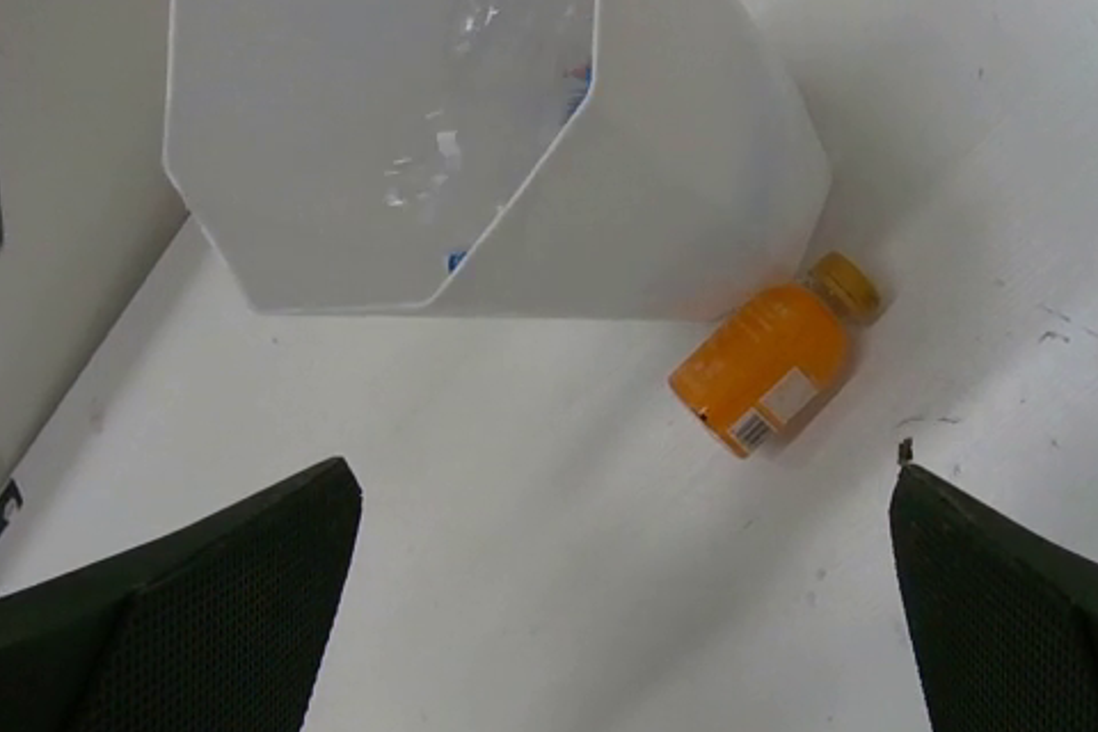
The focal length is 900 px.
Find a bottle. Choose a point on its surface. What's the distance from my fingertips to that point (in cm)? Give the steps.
Where the fingertips would meet: pixel (621, 484), depth ≈ 14.9 cm
Bottle: pixel (783, 346), depth ≈ 47.3 cm
Ahead = object depth - fingertip depth = 47.3 - 14.9 = 32.4 cm
Right of the fingertips ≈ 7.2 cm
Down from the fingertips ≈ -3.6 cm
Distance = √(ahead² + right² + down²) = √(32.4² + 7.2² + (-3.6)²) = 33.4 cm
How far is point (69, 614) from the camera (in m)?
0.085
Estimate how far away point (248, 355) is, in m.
0.761
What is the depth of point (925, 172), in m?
0.496
